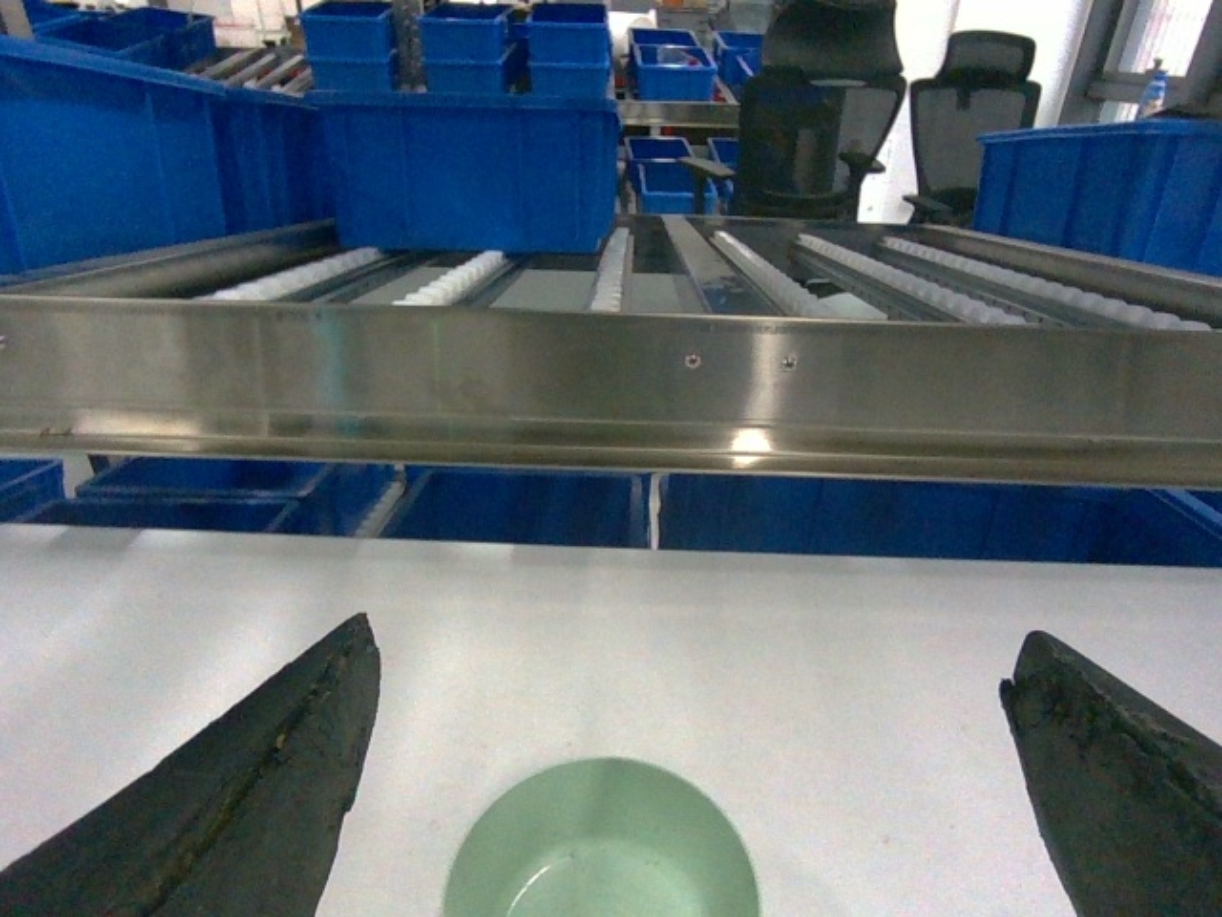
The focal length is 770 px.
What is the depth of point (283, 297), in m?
0.663
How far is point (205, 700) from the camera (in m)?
0.424
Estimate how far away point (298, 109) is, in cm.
96.6
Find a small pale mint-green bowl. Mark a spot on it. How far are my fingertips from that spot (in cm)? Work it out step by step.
Where the fingertips would meet: pixel (694, 644), depth ≈ 10.1 cm
Small pale mint-green bowl: pixel (600, 843), depth ≈ 35.1 cm
Ahead = object depth - fingertip depth = 35.1 - 10.1 = 25.0 cm
Right of the fingertips ≈ -2.1 cm
Down from the fingertips ≈ 14.9 cm
Distance = √(ahead² + right² + down²) = √(25.0² + (-2.1)² + 14.9²) = 29.2 cm
